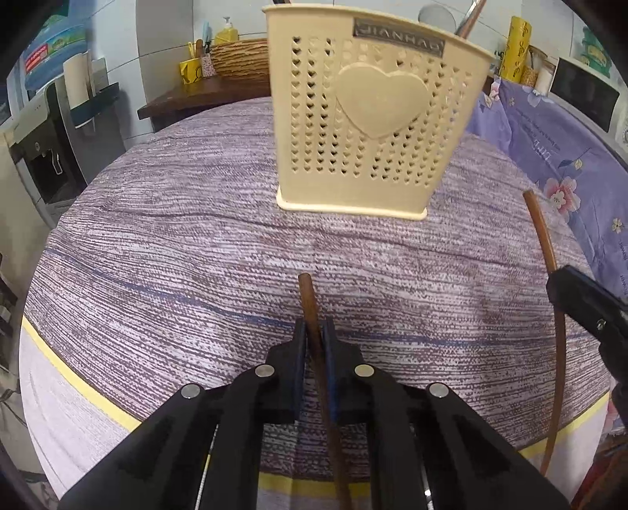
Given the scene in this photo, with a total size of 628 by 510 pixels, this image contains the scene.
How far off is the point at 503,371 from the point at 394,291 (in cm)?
10.3

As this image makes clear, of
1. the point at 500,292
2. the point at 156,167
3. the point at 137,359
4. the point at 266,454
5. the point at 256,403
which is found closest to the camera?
the point at 256,403

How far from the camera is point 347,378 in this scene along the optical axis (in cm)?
7.8

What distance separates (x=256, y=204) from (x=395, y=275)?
12.4 centimetres

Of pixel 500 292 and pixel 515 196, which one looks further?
pixel 515 196

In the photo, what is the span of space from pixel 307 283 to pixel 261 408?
3.38 inches

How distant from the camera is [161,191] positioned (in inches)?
8.04

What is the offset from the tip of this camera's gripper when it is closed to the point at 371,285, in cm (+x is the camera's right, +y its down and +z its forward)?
(3.7, -2.1, 2.1)

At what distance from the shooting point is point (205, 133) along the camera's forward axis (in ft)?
0.95

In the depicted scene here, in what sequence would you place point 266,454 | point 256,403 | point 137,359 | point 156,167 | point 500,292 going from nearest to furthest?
point 256,403, point 266,454, point 137,359, point 500,292, point 156,167

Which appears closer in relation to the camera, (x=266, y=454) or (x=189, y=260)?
(x=266, y=454)

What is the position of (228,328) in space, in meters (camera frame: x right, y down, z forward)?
(-0.050, 0.037, 0.130)

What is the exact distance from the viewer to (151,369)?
0.358 feet

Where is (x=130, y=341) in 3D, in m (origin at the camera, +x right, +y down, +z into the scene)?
(-0.120, 0.051, 0.117)

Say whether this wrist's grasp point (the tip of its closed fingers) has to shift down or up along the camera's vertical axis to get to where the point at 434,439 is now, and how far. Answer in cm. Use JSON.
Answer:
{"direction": "down", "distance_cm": 1.7}

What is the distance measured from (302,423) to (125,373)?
11.4 centimetres

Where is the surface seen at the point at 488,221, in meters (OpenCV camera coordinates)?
(0.188, -0.045, 0.206)

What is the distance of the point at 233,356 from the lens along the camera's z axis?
0.393 feet

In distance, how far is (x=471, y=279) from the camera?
161 mm

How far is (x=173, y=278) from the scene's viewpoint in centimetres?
14.6

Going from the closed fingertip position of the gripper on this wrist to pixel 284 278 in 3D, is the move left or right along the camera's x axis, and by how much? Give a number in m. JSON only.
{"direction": "left", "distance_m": 0.019}

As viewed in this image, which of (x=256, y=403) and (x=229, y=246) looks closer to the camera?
(x=256, y=403)

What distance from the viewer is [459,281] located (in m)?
0.16

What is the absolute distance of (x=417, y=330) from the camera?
0.441ft

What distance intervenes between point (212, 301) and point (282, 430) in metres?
0.09

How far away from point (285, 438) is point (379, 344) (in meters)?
0.07

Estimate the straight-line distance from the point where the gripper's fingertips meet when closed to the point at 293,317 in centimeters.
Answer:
1.5
